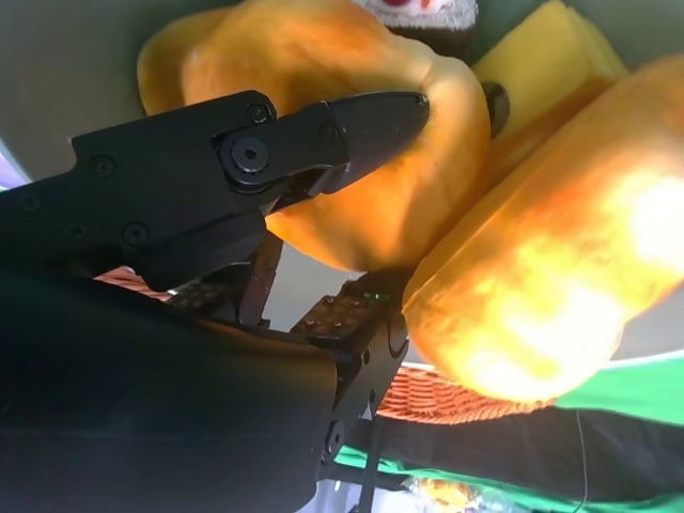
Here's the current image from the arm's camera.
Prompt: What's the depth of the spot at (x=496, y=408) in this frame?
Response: approximately 11.9 in

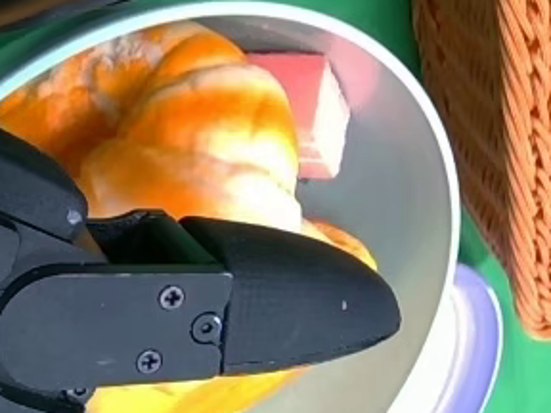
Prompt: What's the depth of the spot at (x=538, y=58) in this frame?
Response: approximately 10.1 in

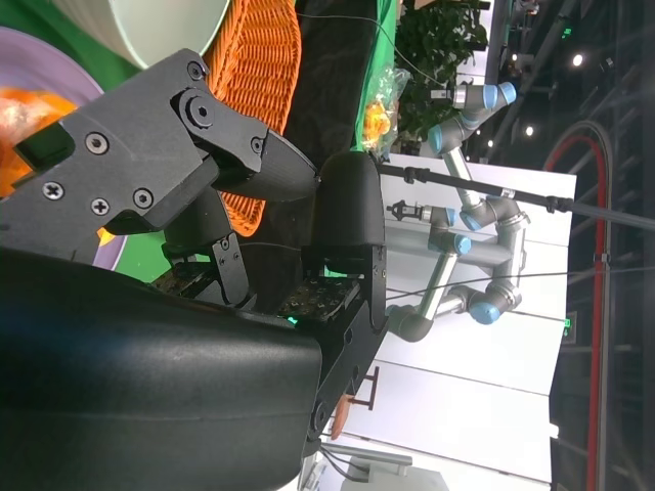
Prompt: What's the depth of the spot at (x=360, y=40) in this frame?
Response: approximately 43.5 in

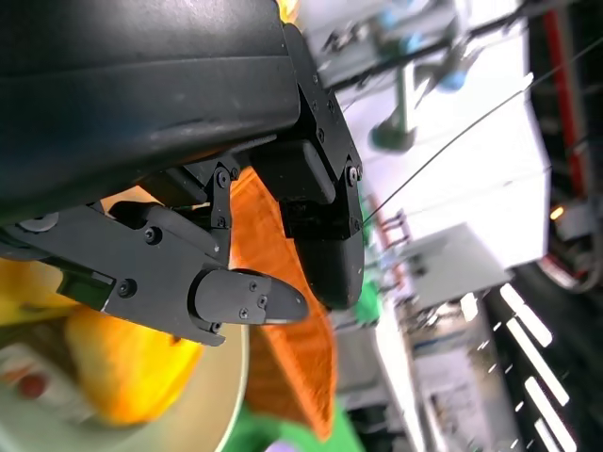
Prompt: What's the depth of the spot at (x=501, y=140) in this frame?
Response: approximately 77.1 in

